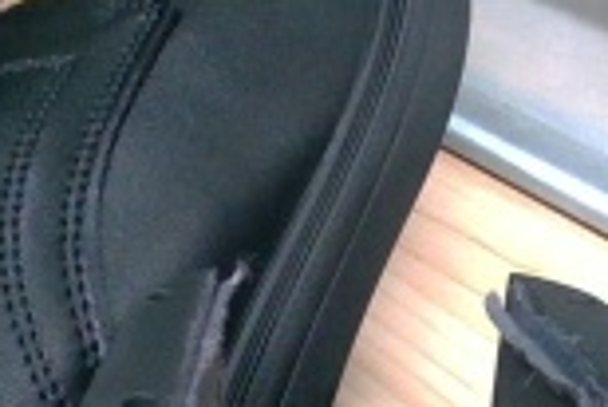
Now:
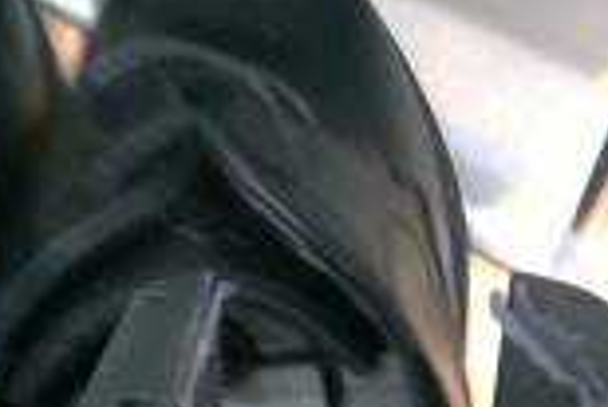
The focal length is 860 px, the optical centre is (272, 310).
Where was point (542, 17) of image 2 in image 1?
out of view
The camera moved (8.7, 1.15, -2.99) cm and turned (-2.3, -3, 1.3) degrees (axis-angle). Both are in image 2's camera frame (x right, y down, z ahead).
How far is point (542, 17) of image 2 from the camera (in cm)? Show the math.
Match in image 1: out of view, so can't triangulate
Depth by eye ≈ 30.1 cm
